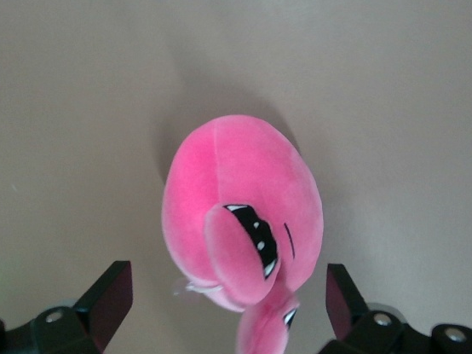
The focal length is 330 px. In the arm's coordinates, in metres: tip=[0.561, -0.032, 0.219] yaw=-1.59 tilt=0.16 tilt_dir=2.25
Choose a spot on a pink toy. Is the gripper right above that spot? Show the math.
Pink toy: pixel (243, 221)
Where the gripper would land: (237, 260)
Gap right in the picture ≈ 0.002 m
Gap up in the picture ≈ 0.017 m
Picture right, in the arm's axes = (cos(yaw), sin(yaw)) = (cos(-1.59), sin(-1.59)) = (-0.019, -1.000)
Picture up, in the arm's axes = (-sin(yaw), cos(yaw)) = (1.000, -0.019)
Move = gap right * picture right + gap up * picture up = 0.002 * (-0.019, -1.000) + 0.017 * (1.000, -0.019) = (0.017, -0.002) m
Goal = tip + move = (0.561, -0.032) + (0.017, -0.002) = (0.578, -0.034) m
Length of the move = sqrt(0.017^2 + (-0.002)^2) = 0.017 m
Lined up (within 0.02 m)? 0.017 < 0.02, so yes
